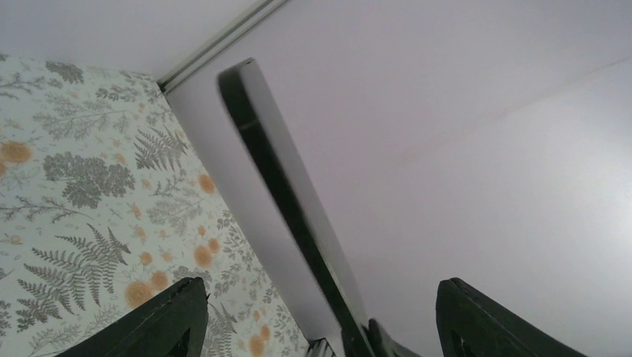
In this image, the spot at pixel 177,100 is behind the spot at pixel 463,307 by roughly 69.1 centimeters.
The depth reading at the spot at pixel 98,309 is 40.0 centimeters.
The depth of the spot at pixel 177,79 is 74.6 centimeters.
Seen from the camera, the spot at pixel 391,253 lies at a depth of 72.4 centimeters.
